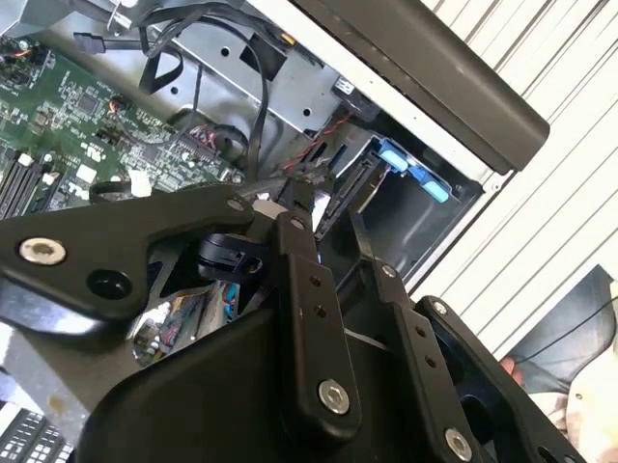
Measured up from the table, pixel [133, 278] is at 28.3 centimetres.
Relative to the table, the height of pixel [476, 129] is 16.6 centimetres.
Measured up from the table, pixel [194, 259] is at 25.3 centimetres.
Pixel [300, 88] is 9.2 centimetres above the table.
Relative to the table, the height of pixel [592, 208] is 0.0 centimetres.
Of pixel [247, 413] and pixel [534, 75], pixel [534, 75] is lower.
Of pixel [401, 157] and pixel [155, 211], pixel [401, 157] is lower.
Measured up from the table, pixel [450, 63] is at 16.2 centimetres.
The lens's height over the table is 34.7 centimetres.
